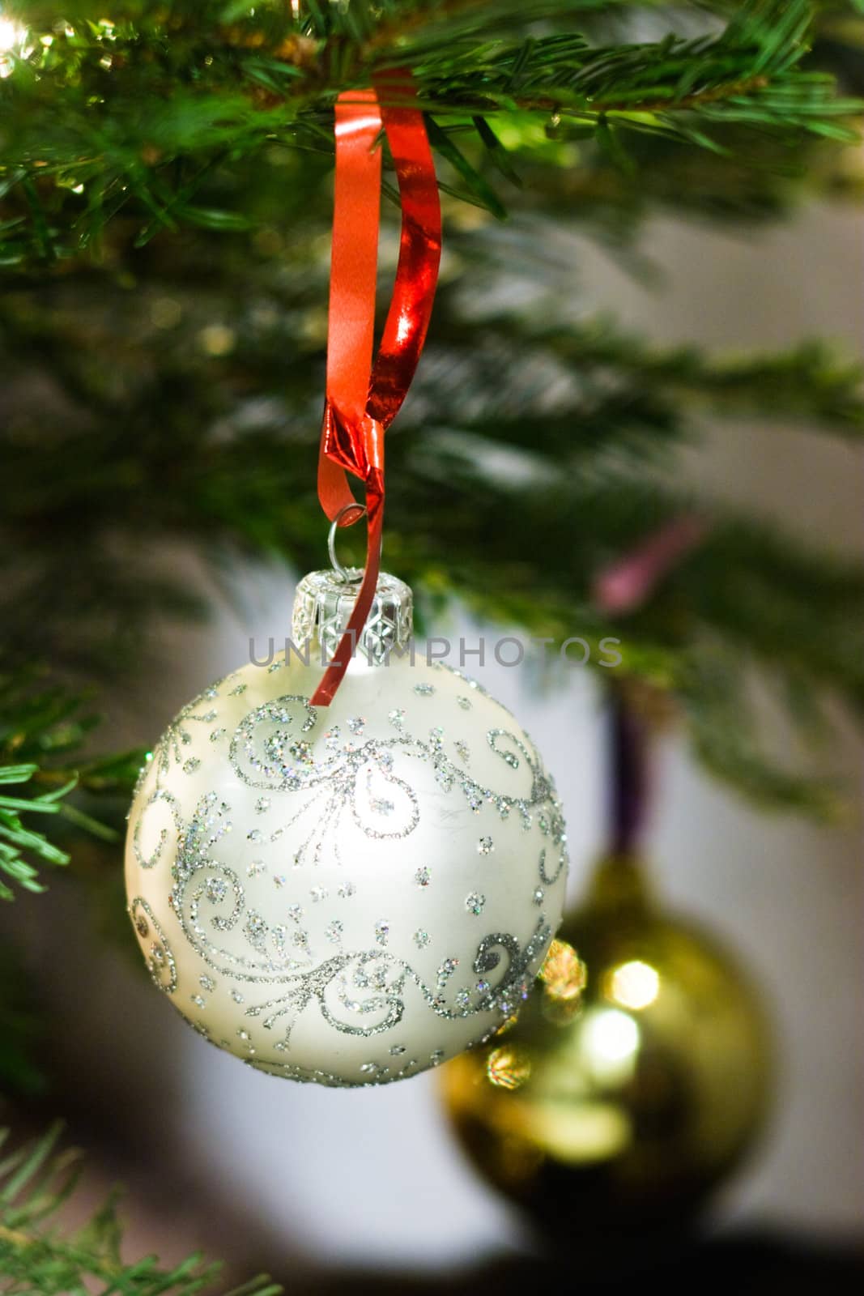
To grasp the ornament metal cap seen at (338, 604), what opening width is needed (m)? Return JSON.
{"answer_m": 0.018}
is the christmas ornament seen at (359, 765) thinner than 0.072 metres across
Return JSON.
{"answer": true}
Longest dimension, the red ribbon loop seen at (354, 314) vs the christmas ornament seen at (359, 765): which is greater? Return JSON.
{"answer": "christmas ornament"}
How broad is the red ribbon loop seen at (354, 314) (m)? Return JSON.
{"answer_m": 0.013}
